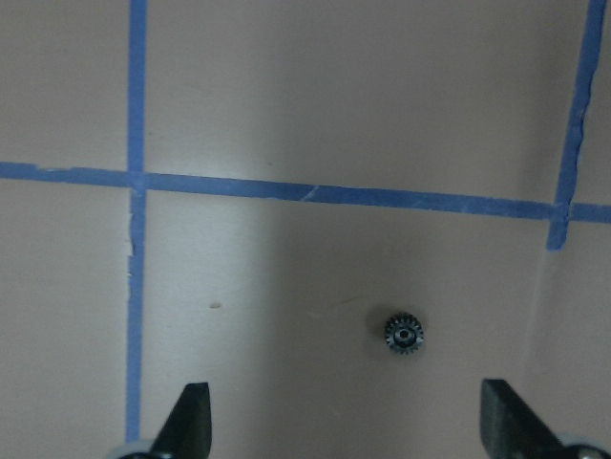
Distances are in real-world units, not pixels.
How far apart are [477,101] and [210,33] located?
150mm

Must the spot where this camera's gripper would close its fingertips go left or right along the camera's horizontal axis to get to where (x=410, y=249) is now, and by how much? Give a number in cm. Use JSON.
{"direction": "right", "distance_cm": 4.6}

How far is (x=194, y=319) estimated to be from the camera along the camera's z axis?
0.27 metres

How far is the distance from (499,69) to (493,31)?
0.065 feet

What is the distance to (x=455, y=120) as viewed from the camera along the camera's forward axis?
0.787 ft

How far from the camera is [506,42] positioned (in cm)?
23.1

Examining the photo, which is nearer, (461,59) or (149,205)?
(461,59)

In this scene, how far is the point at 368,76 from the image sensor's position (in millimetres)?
241

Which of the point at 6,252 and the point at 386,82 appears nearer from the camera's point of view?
the point at 386,82

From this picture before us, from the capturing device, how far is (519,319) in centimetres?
25.5

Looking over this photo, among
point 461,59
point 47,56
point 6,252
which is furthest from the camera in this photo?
point 6,252

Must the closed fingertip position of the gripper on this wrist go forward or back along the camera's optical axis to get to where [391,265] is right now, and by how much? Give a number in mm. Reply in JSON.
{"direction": "forward", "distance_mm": 96}

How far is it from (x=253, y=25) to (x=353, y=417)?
0.779ft

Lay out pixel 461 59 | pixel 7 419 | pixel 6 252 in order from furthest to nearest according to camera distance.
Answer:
pixel 7 419, pixel 6 252, pixel 461 59

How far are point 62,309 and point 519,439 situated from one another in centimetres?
26.9

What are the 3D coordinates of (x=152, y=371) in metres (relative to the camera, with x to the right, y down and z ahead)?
(-0.099, 0.089, 0.283)

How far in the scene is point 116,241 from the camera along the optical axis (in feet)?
0.89

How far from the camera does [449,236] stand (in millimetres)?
251

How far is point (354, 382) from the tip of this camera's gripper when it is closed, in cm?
11.7

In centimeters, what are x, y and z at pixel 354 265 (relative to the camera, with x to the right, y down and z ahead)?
(2.7, 2.0, 25.9)

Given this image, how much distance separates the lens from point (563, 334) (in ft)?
0.83

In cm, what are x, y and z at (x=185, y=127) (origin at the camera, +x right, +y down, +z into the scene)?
(-7.0, -6.0, 25.5)

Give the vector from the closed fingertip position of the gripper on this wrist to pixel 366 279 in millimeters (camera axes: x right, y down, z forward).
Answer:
(22, -29, 99)

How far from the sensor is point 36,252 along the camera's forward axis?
0.908 feet
